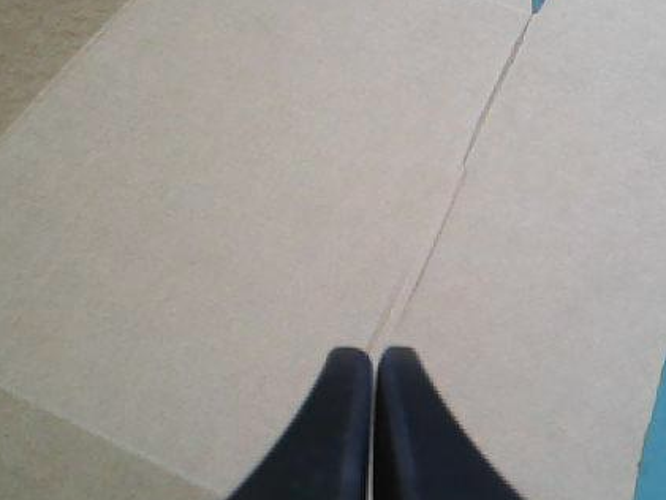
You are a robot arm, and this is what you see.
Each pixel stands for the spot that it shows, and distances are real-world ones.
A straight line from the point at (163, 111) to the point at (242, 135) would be 4 cm long.
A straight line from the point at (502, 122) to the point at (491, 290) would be 9 cm long.
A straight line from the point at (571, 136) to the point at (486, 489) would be 30 cm long.
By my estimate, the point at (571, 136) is 35 cm from the camera.
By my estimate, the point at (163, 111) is 36 cm from the camera.
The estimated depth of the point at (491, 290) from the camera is 31 cm.
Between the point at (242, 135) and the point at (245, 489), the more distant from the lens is the point at (242, 135).
